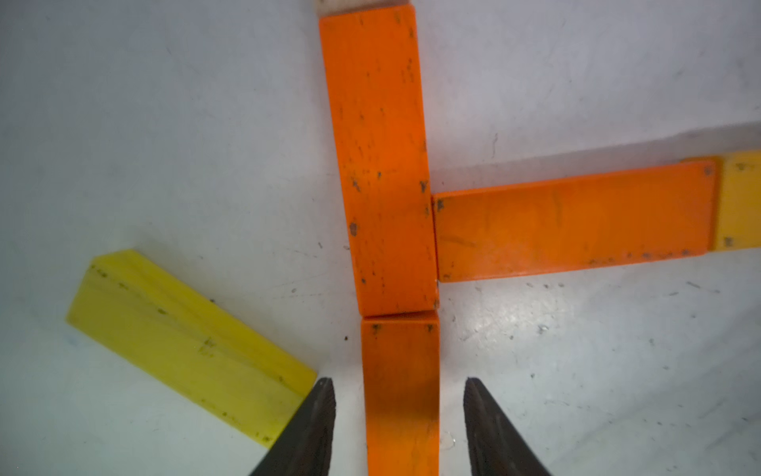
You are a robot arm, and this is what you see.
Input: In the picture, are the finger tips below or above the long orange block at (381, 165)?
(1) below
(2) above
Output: (1)
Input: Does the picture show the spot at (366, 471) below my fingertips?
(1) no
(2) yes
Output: (2)
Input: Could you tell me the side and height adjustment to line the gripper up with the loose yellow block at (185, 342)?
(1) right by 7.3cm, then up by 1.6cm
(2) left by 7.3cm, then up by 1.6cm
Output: (2)
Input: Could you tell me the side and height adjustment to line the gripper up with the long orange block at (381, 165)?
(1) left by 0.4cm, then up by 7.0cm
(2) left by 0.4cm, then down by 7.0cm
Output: (1)
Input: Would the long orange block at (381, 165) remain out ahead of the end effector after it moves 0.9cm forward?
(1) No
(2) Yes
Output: (2)
